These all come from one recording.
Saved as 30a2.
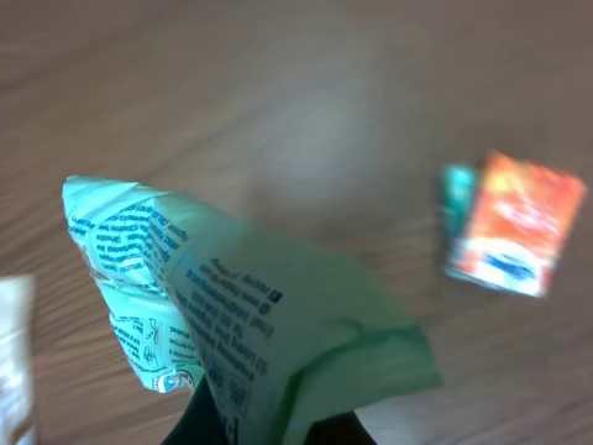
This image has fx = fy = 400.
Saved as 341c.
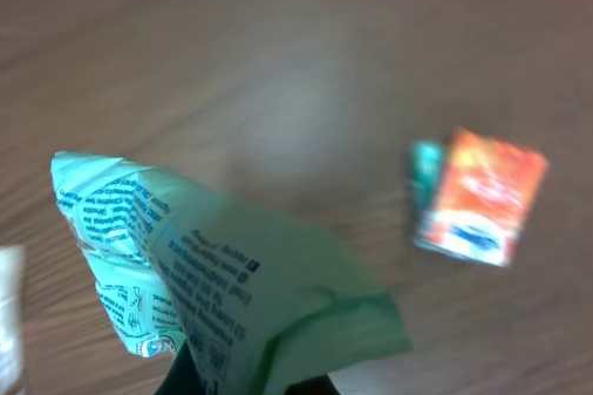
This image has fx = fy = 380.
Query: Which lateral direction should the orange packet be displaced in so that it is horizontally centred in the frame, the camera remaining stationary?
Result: Left
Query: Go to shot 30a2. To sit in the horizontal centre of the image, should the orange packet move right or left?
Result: Left
